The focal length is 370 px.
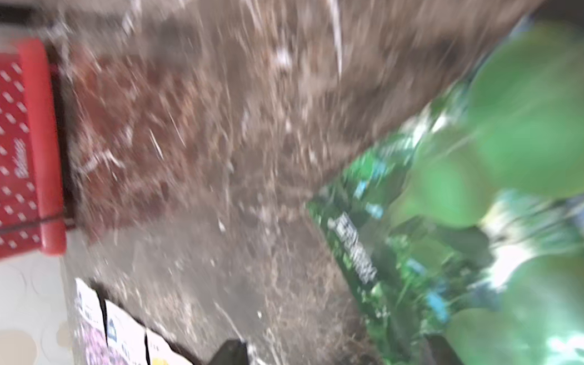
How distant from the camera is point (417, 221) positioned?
0.450ft

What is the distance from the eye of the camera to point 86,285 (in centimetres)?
53.7

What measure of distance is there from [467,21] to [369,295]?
10.8cm

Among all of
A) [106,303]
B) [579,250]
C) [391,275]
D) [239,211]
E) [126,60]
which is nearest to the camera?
[579,250]

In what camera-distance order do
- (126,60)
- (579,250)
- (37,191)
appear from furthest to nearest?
(37,191) > (126,60) > (579,250)

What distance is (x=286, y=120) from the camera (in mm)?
185

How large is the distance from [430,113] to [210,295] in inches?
8.16

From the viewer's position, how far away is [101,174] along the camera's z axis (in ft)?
1.444

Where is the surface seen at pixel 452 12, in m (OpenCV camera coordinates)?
(0.053, -0.052, 0.113)

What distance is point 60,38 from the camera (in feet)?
1.615

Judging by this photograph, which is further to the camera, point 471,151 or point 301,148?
point 301,148

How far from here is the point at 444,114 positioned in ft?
0.399

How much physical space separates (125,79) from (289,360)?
264 millimetres

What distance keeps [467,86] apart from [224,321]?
0.218 m

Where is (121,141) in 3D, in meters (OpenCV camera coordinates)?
(-0.159, -0.039, 0.374)

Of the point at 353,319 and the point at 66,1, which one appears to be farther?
the point at 66,1

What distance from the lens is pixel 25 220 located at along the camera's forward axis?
53.4 cm

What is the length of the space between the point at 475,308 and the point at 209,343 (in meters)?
0.216

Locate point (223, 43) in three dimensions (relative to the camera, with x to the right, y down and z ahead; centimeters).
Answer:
(-3.9, -7.7, 21.7)

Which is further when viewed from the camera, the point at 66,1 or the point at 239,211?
the point at 66,1

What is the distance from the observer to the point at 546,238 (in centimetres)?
10.4

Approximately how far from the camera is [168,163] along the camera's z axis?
0.301 m

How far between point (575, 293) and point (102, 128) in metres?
0.425
